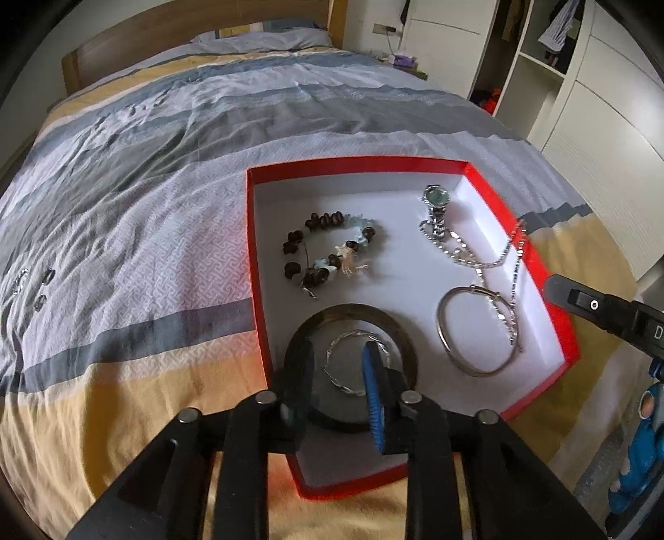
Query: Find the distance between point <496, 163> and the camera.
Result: 11.1 in
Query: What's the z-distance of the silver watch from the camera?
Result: 7.8 in
